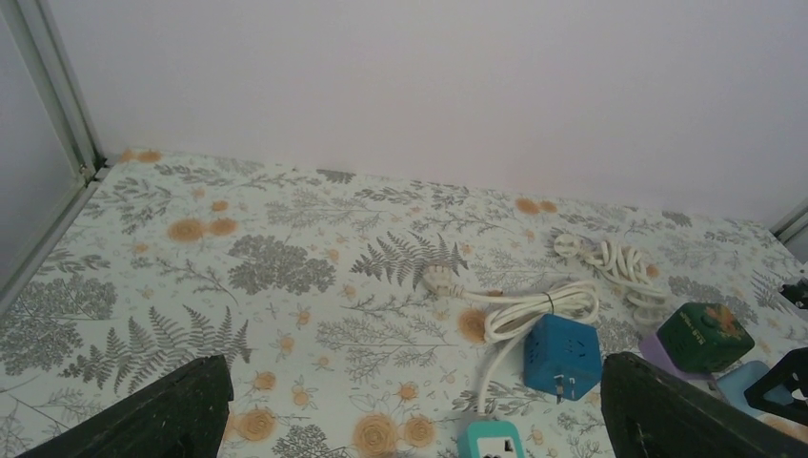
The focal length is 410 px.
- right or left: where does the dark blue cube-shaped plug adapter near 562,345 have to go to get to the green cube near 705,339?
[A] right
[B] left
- A
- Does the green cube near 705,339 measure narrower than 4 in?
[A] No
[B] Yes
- B
